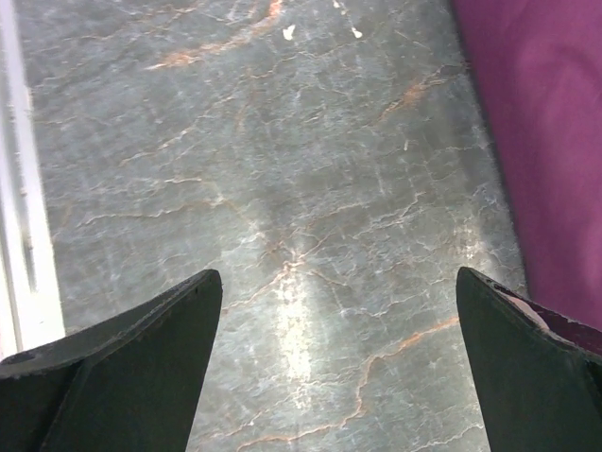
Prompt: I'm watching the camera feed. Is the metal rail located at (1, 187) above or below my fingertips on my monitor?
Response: Above

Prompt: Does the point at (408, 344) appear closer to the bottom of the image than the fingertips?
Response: Yes

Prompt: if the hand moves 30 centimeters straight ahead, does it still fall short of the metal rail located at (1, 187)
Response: No

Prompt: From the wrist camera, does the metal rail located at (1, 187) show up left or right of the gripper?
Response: Left

